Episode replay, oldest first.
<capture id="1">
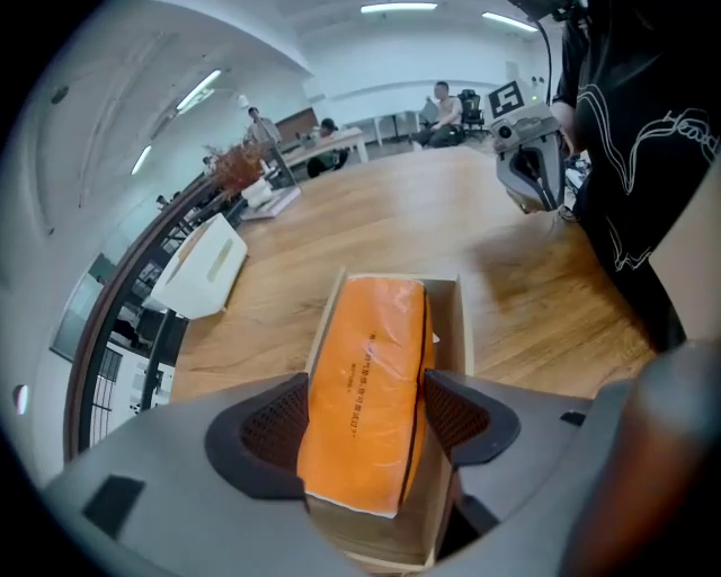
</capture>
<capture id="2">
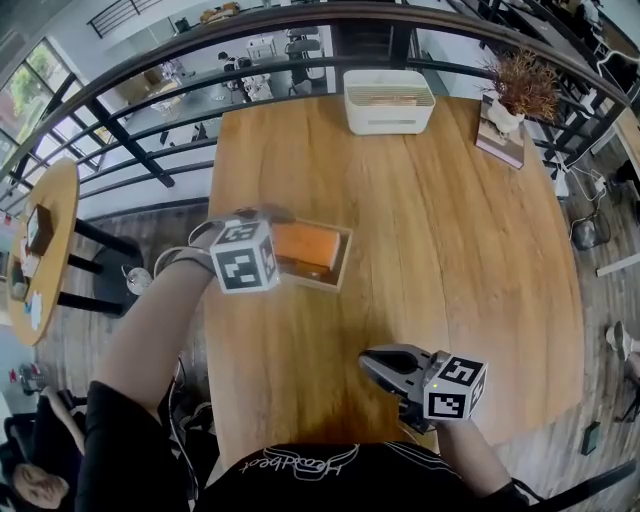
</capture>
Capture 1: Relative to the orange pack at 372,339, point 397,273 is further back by 15.0cm.
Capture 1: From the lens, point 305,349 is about 22.5cm away.
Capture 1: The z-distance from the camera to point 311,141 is 145.6cm.
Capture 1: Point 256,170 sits 45.8cm from the camera.
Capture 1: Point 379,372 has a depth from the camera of 10.2cm.
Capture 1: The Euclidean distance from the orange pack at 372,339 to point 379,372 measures 2.3cm.
